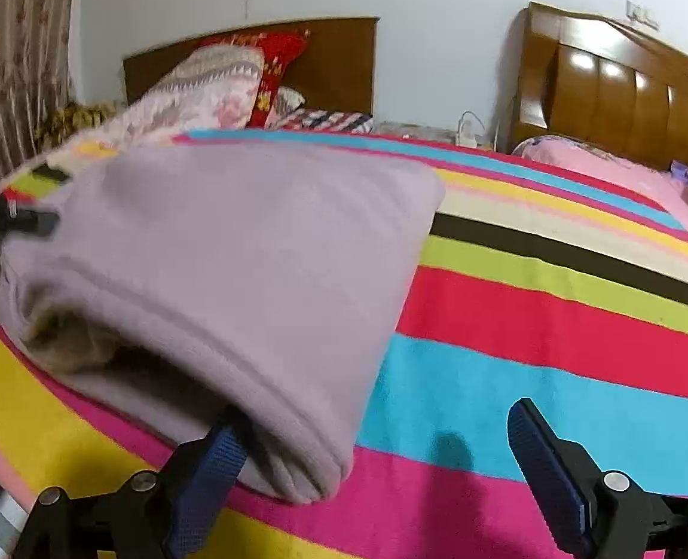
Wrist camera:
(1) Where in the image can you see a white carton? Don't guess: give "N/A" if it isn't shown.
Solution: N/A
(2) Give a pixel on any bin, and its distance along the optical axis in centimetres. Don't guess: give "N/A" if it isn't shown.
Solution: N/A
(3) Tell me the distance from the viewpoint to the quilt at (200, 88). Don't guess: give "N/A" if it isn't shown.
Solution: 118.6 cm
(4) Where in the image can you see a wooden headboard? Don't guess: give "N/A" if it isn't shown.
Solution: (648, 100)
